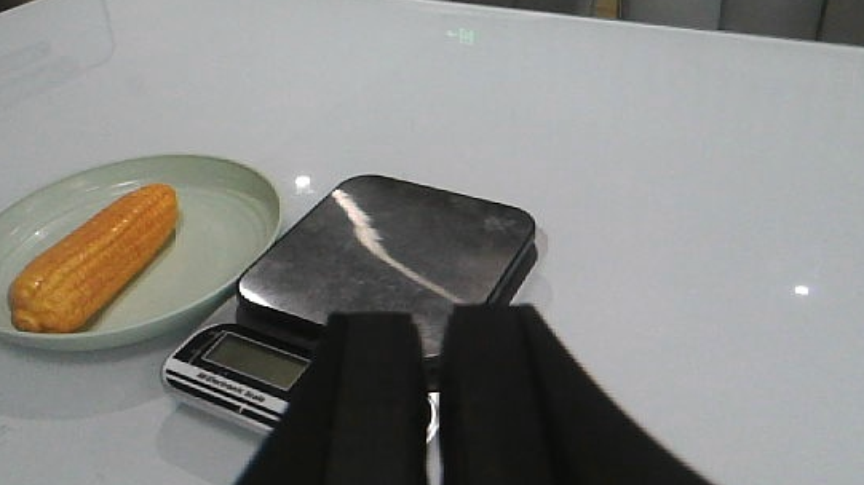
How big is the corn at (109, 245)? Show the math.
True span ≈ 12.9 cm
Opposite edges: (18, 327), (173, 190)
Apparent span = √((173 - 18)² + (327 - 190)²) = 207 px
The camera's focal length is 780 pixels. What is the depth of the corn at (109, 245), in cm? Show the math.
Distance from the camera = focal length × true span / apparent span = 780 × 12.9 / 207 = 48.6 cm
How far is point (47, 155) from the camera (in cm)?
66.6
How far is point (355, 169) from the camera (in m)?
0.618
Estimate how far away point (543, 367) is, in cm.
9.8
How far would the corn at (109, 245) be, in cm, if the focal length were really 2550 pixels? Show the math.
Distance from the camera = focal length × true span / apparent span = 2550 × 12.9 / 207 = 158.9 cm
